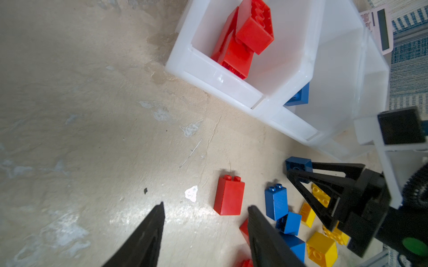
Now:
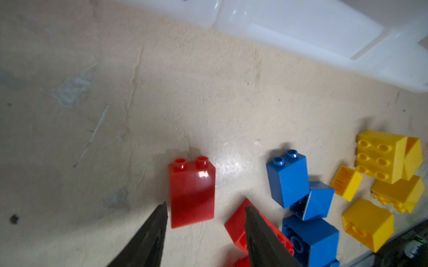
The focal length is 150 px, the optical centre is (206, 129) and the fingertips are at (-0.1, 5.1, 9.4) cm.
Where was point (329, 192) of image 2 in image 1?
[298, 216]
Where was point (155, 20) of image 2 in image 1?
[227, 106]
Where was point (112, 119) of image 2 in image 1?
[201, 146]
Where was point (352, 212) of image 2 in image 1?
[312, 240]
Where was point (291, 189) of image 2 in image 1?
[279, 207]
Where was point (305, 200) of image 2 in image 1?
[285, 219]
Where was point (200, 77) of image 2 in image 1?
[240, 134]
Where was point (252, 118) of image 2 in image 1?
[260, 160]
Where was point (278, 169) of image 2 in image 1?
[273, 193]
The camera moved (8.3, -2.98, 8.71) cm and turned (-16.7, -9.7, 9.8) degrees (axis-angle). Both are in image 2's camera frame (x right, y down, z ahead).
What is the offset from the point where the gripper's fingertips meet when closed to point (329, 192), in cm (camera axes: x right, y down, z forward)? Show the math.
In image 1: (298, 216)
Lens distortion: small, but non-square pixels can throw off triangulation
Estimated depth: about 15.8 cm
Right of the camera: about 13.0 cm
Down from the camera: about 6.3 cm
From the fingertips = (right, down, depth) - fingertips = (13.0, 6.3, 15.8) - (-0.1, 5.1, 9.4) = (13.1, 1.2, 6.4) cm
Between the fingers? no
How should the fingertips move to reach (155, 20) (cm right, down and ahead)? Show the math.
In image 1: (227, 106)
Lens distortion: small
With the camera's turn undone = (227, 106) rotated by (16.7, 9.7, -9.8) degrees = (248, 50)
Shift in x = 248 - 155 = 93 px
Pixels from centre = 248 - 206 = 42 px
Depth = (focal length * move right - pixels from centre * move ahead) / shift = (150 * 8.3 - 42 * 8.71) / 93 = (1245 - 365.82) / 93 = 879.18 / 93 = 9.5 cm
Right of the camera: about -3.2 cm
Down from the camera: about -6.5 cm
From the fingertips = (right, down, depth) - fingertips = (-3.2, -6.5, 9.5) - (-0.1, 5.1, 9.4) = (-3.1, -11.6, 0.1) cm
Between the fingers? no
